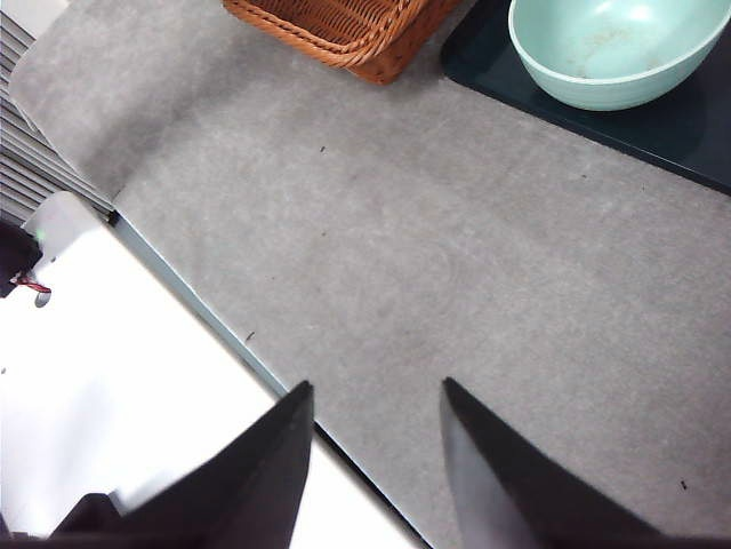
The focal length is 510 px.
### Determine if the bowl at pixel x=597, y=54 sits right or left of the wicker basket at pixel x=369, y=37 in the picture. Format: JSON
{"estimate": "right"}

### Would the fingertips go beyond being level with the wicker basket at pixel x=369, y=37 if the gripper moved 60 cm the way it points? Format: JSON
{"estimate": true}

